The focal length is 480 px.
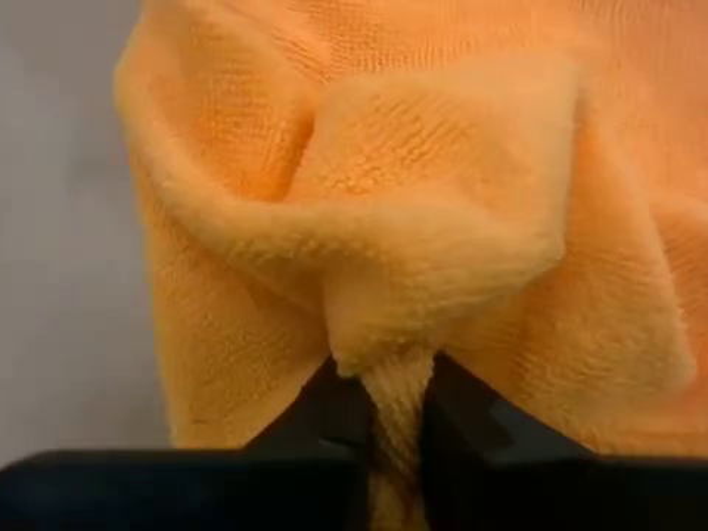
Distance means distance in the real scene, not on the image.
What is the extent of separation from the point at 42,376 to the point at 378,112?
0.092 metres

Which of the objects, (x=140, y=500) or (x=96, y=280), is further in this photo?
(x=96, y=280)

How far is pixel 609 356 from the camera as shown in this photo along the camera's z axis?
101 millimetres

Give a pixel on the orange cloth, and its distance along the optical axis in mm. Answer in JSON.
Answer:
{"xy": [462, 221], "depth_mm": 85}

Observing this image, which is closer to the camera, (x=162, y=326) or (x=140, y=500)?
(x=140, y=500)

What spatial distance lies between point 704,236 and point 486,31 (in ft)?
0.239

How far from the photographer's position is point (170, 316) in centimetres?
9.6

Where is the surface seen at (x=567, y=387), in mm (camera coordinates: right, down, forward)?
(45, 26, 101)

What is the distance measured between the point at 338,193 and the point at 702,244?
8.9 centimetres

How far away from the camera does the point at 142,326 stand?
0.109m

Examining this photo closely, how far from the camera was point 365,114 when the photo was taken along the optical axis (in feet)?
0.309

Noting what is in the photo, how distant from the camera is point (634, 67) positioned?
0.131 m

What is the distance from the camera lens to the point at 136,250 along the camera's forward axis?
111mm

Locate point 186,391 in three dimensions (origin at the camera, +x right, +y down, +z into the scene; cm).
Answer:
(-3.4, 2.6, 9.6)

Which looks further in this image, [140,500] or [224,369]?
[224,369]

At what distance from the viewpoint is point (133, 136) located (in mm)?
96

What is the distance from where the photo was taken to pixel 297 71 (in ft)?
0.347

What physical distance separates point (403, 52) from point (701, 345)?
0.100 meters
